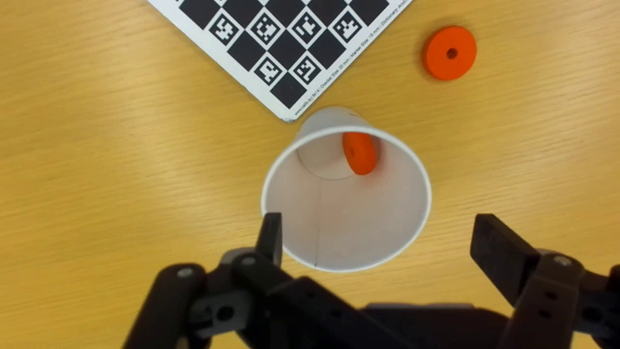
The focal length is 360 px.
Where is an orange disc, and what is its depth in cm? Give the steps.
Pixel: (359, 154)
Opposite edges: (344, 154), (376, 151)
Span in pixels = sqrt((376 - 344)**2 + (154 - 151)**2) = 32 px
Physical span ~ 2.4 cm
Depth = focal length * physical span / span in pixels = 360 * 2.4 / 32 = 27.0 cm
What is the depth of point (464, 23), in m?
0.25
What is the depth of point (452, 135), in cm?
28.7
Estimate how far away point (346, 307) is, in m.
0.09
